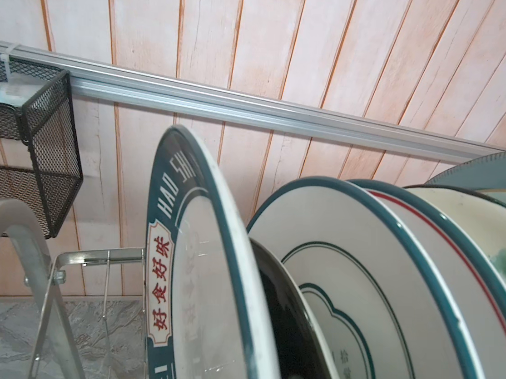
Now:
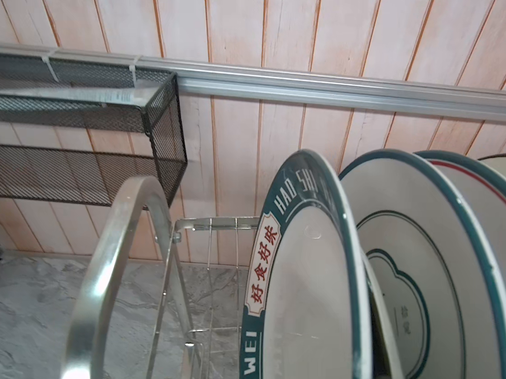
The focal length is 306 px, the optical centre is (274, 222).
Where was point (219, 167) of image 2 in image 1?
[124, 184]
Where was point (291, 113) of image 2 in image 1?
[209, 131]
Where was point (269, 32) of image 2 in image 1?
[184, 41]
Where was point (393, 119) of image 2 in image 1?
[309, 144]
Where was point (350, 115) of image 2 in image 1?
[270, 137]
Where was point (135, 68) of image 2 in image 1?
[9, 59]
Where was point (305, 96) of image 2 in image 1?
[223, 113]
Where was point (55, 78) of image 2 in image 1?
out of view
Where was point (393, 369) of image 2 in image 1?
moved
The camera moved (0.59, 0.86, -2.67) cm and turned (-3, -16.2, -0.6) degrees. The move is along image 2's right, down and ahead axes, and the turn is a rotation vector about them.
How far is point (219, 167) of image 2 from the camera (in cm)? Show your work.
Same point in image 1: (124, 184)
Lens distortion: small
Corrected for the turn = (124, 184) rotated by (3, 16.2, 0.6) degrees = (220, 171)
Shift in y = 171 - 167 = 4 px, too small to triangulate
Depth by eye ≈ 53.9 cm
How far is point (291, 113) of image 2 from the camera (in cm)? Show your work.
Same point in image 1: (209, 131)
Lens distortion: small, but non-square pixels can throw off triangulation
Depth by eye ≈ 47.6 cm
